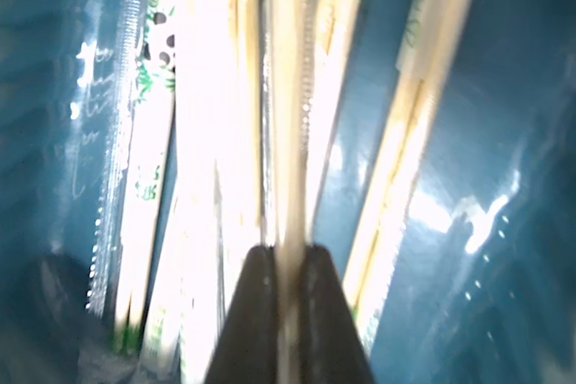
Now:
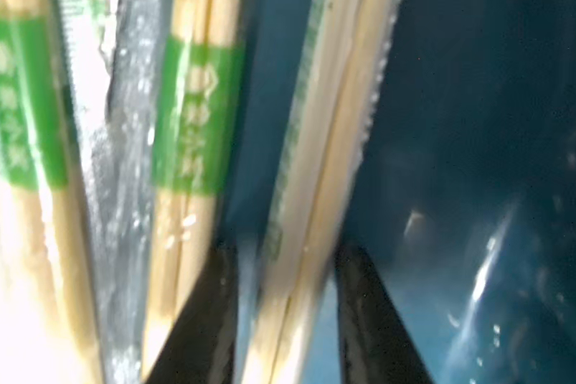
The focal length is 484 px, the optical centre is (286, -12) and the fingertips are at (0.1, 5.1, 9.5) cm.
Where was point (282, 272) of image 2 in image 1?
[417, 60]
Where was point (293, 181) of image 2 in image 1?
out of view
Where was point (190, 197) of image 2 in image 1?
out of view
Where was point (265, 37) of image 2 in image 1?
out of view
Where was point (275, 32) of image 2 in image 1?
out of view
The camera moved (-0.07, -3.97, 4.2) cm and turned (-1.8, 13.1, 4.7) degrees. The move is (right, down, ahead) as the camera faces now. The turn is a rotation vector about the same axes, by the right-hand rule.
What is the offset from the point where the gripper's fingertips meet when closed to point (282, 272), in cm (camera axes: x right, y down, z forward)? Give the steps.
Match in image 1: (417, 60)
Lens distortion: small
With the camera's turn undone = (417, 60) rotated by (1.8, -13.1, -4.7) degrees = (308, 36)
Disparity in y = 36 - 272 = -236 px
Pixels from centre = 36 - (-12) = 48 px
Depth = (focal length × move down - pixels from centre × move ahead) / disparity = (484 × (-3.97) - 48 × 4.2) / (-236) = (-1921.48 - 201.6) / (-236) = -2123.08 / (-236) = 9.0 cm
Right of the camera ≈ -0.1 cm
Down from the camera ≈ 4.9 cm
Offset = (right, down, depth) - fingertips = (-0.1, 4.9, 9.0) - (0.1, 5.1, 9.5) = (-0.2, -0.2, -0.5) cm
Is that point where the fingertips would close? yes
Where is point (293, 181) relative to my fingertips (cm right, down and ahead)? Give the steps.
Match in image 1: out of view, so can't triangulate
Depth by eye ≈ 8.6 cm
Right of the camera ≈ 0.1 cm
Down from the camera ≈ 3.2 cm
Offset = (right, down, depth) - fingertips = (0.1, 3.2, 8.6) - (0.1, 5.1, 9.5) = (0.0, -1.9, -0.9) cm
Is that point where the fingertips would close? no
